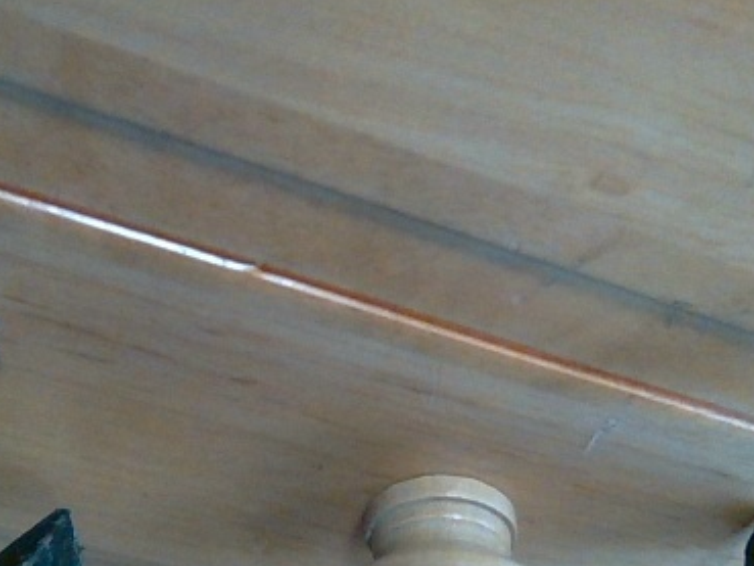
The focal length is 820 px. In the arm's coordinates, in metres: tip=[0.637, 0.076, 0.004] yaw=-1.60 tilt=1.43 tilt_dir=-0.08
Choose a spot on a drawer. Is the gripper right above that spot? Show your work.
Drawer: at (293, 195)
Where the gripper would land: (396, 529)
Error right in the picture ≈ -0.025 m
Error up in the picture ≈ -0.002 m
Picture right, in the arm's axes = (cos(yaw), sin(yaw)) = (cos(-1.60), sin(-1.60)) = (-0.029, -1.000)
Picture up, in the arm's axes = (-sin(yaw), cos(yaw)) = (1.000, -0.029)
Move = error right × picture right + error up × picture up = -0.025 × (-0.029, -1.000) + (-0.002) × (1.000, -0.029) = (-0.001, 0.025) m
New position = tip + move = (0.637, 0.076) + (-0.001, 0.025) = (0.636, 0.101) m
Length of the move = √((-0.001)² + 0.025²) = 0.025 m
Lined up (within 0.02 m)? 0.025 ≥ 0.02, so no
